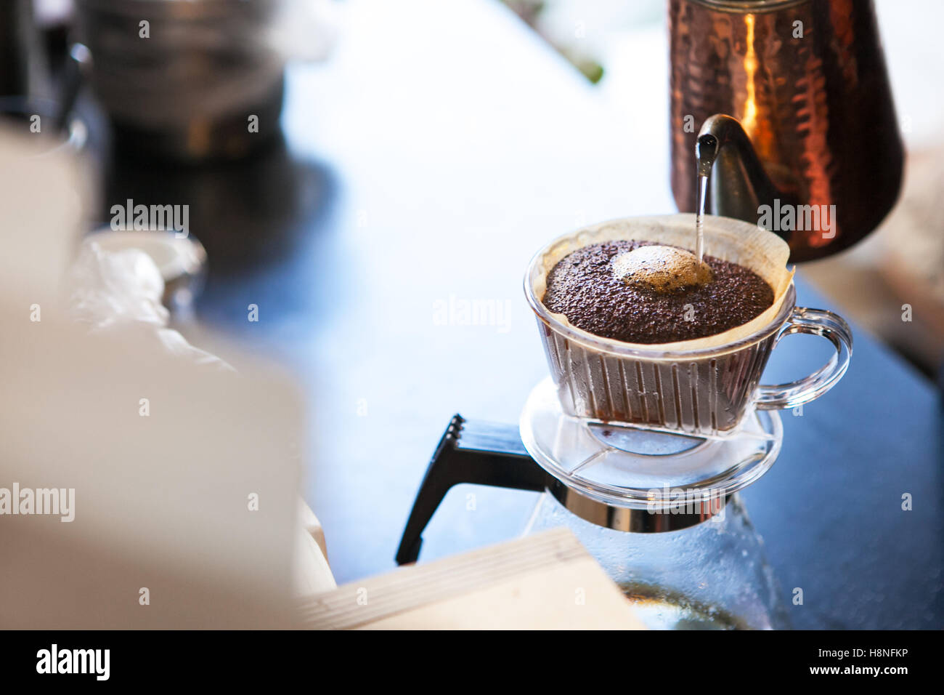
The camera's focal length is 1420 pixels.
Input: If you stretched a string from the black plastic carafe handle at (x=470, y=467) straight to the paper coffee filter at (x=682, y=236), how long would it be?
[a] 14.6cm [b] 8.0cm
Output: [a] 14.6cm
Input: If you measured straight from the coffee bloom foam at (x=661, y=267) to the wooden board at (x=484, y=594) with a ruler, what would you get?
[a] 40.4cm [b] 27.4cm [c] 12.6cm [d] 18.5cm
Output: [d] 18.5cm
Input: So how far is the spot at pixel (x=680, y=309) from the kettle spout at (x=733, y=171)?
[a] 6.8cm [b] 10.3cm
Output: [b] 10.3cm
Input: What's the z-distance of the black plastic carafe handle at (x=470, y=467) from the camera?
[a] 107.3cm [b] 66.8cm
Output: [b] 66.8cm
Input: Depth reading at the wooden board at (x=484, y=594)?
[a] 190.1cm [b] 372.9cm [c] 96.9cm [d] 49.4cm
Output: [d] 49.4cm
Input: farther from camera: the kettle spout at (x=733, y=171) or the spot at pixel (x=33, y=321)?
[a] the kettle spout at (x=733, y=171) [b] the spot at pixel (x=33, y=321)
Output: [a] the kettle spout at (x=733, y=171)
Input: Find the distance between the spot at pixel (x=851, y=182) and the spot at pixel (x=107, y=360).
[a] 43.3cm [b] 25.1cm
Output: [a] 43.3cm
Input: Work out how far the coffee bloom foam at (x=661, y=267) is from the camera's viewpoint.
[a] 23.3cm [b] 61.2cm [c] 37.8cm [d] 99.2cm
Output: [b] 61.2cm
